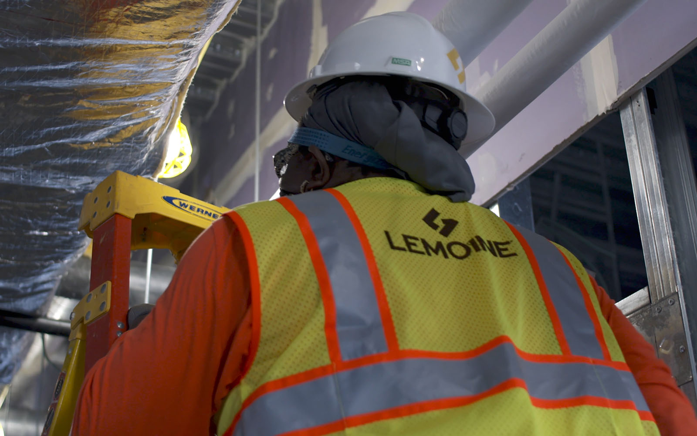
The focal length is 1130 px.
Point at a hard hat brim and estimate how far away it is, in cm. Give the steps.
Pixel: (467, 104)
Opposite edges: (289, 92), (494, 119)
Size in the image = sqrt((494 - 289)^2 + (119 - 92)^2) = 207 px
True size ≈ 33.7 cm
Depth = focal length * true size / size in the image = 1130 * 33.7 / 207 = 184.0 cm
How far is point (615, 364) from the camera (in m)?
1.328
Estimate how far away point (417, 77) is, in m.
1.578
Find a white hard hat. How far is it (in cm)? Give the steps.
Pixel: (394, 58)
Opposite edges: (323, 54), (463, 75)
Size in the image = sqrt((463 - 323)^2 + (75 - 54)^2) = 142 px
True size ≈ 21.0 cm
Depth = focal length * true size / size in the image = 1130 * 21.0 / 142 = 167.1 cm
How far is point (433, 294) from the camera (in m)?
1.269
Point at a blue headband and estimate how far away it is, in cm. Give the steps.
Pixel: (340, 146)
Opposite edges: (293, 132), (392, 166)
Size in the image = sqrt((392 - 293)^2 + (166 - 132)^2) = 105 px
True size ≈ 13.4 cm
Depth = focal length * true size / size in the image = 1130 * 13.4 / 105 = 144.2 cm
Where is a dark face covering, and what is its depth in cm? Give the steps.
Pixel: (392, 135)
Opposite edges: (320, 90), (473, 187)
Size in the image = sqrt((473 - 320)^2 + (187 - 90)^2) = 181 px
True size ≈ 23.0 cm
Depth = focal length * true size / size in the image = 1130 * 23.0 / 181 = 143.6 cm
